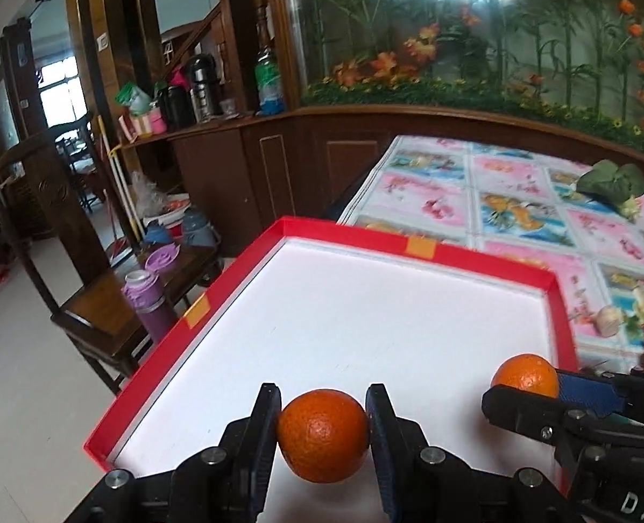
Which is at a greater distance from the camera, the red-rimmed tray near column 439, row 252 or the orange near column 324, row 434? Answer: red-rimmed tray
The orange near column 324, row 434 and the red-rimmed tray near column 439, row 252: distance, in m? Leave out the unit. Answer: 0.22
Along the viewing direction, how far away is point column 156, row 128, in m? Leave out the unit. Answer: 1.49
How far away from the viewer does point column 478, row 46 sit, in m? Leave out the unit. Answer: 1.03
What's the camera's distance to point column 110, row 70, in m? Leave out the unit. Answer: 1.39
